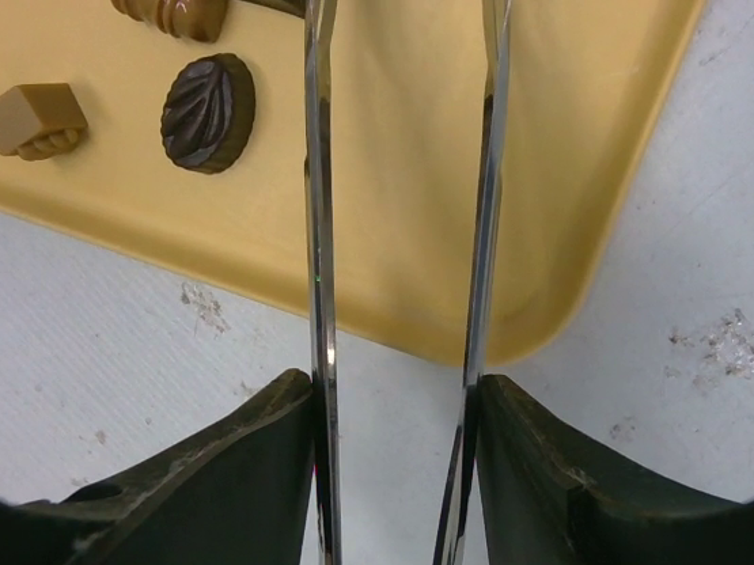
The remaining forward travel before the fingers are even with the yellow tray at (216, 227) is 2.5 inches.
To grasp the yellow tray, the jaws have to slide left.
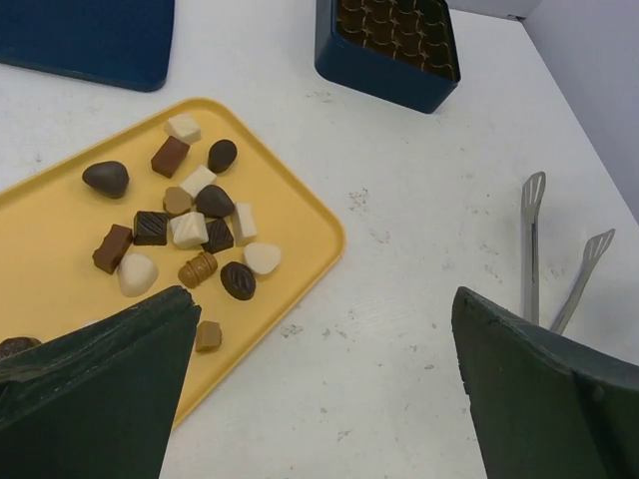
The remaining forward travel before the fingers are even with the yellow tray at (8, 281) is 3.7 inches.
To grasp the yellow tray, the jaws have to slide left.
